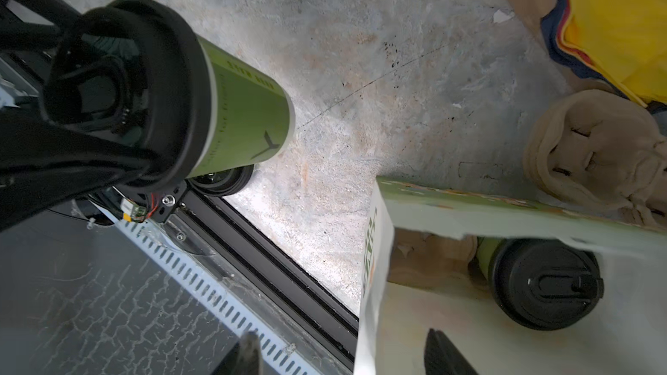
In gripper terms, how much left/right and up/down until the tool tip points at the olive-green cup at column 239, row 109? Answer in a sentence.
Shift 5.7 centimetres left and 5.1 centimetres up.
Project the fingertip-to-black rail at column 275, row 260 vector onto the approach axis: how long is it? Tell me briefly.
25.9 centimetres ahead.
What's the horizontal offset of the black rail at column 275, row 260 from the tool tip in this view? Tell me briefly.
9.1 centimetres left or so.
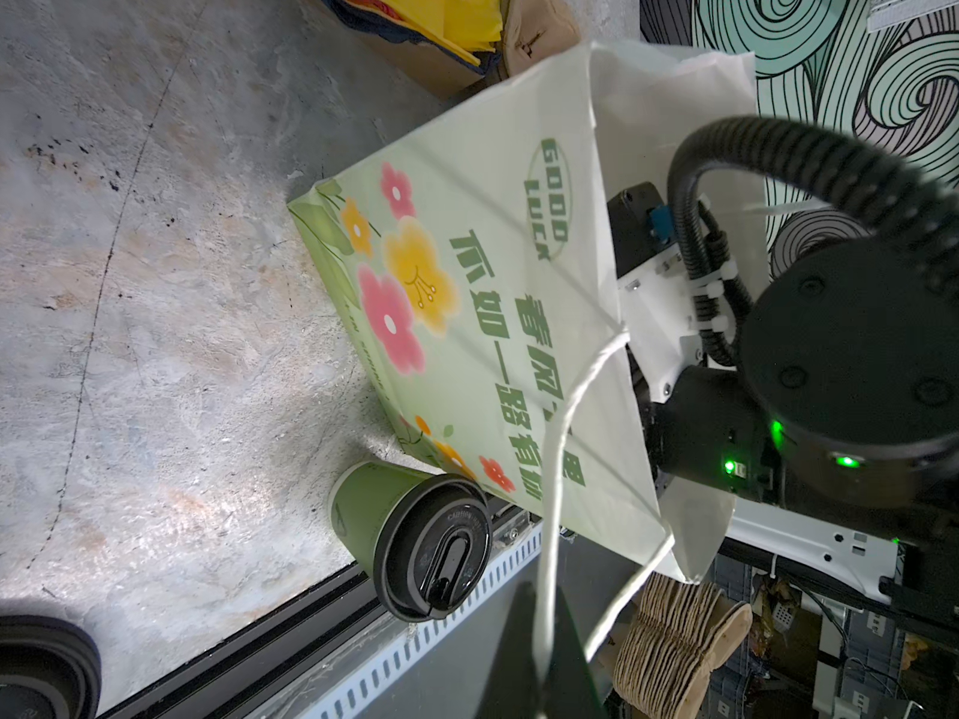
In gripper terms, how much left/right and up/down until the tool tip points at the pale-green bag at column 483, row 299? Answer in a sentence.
Shift 2.1 centimetres left and 3.5 centimetres up.
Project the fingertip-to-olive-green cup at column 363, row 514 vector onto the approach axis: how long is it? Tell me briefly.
13.7 centimetres ahead.
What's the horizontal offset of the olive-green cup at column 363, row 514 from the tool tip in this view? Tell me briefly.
11.3 centimetres left or so.
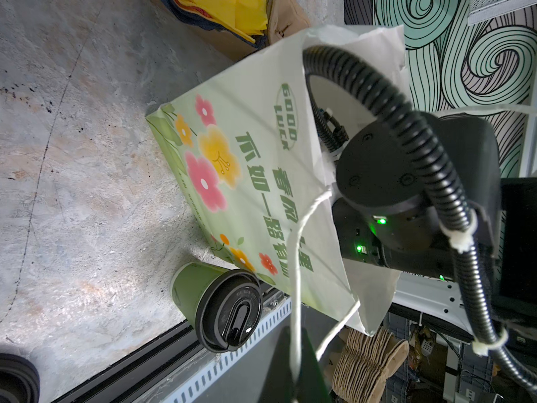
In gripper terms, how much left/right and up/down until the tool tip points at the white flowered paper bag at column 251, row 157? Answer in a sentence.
Shift 2.7 centimetres left and 4.6 centimetres up.
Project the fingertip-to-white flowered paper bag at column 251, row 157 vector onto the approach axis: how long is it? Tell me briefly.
9.1 centimetres ahead.
